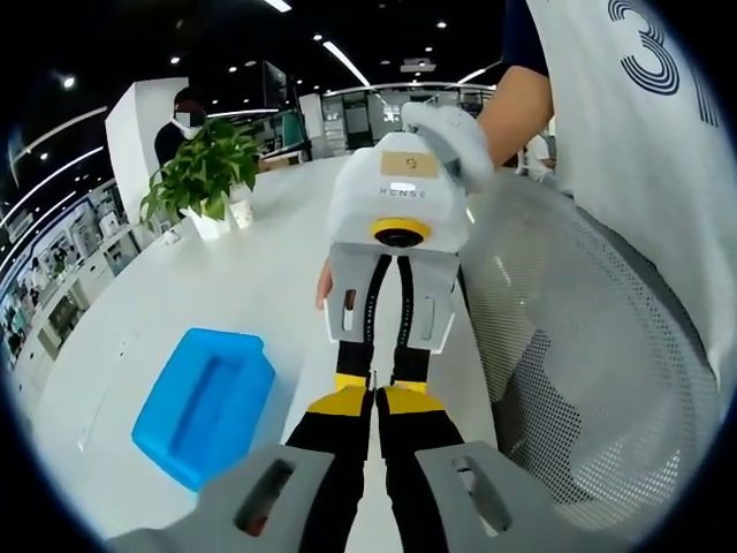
### Which sits further from the lens, point (x=317, y=380) or point (x=243, y=195)?
Options: point (x=243, y=195) | point (x=317, y=380)
point (x=243, y=195)

### Point (x=180, y=334) is how far from the camera?
Options: 29.7in | 11.6in | 18.6in | 47.5in
11.6in

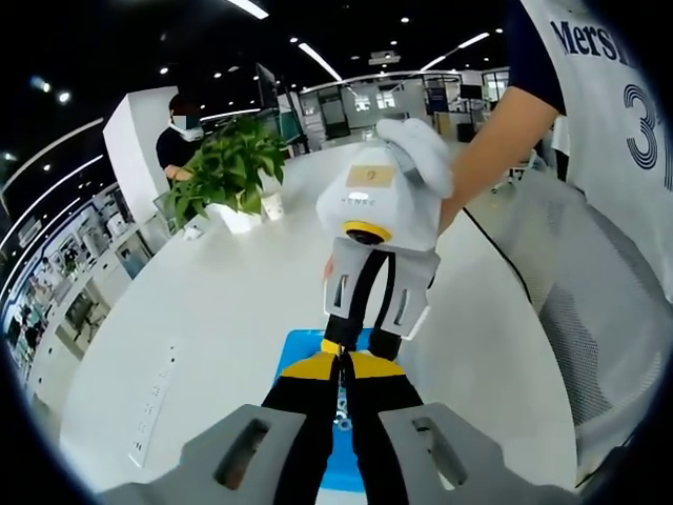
### Which sits further from the lens, point (x=201, y=166) or point (x=334, y=160)?
Options: point (x=334, y=160) | point (x=201, y=166)
point (x=334, y=160)

### Point (x=488, y=308) is how far from the camera?
Options: 4.5in | 3.0in | 6.7in | 10.0in
10.0in

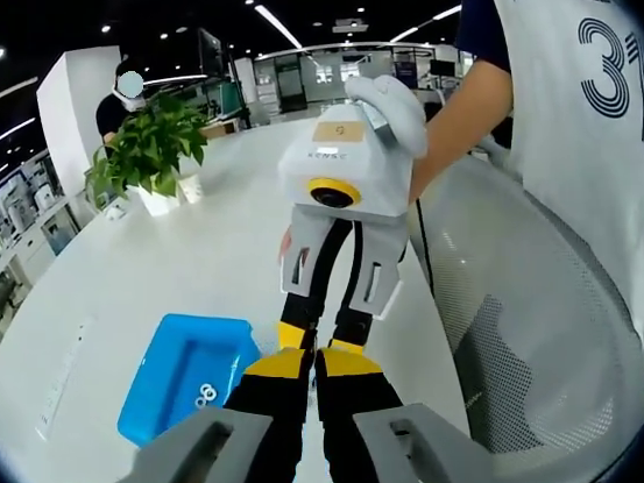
### Which sits further from the lens, point (x=376, y=193) or point (x=457, y=364)?
Options: point (x=376, y=193) | point (x=457, y=364)
point (x=457, y=364)

### Point (x=172, y=82) is how far from the camera?
Options: 299.3in | 153.5in
153.5in

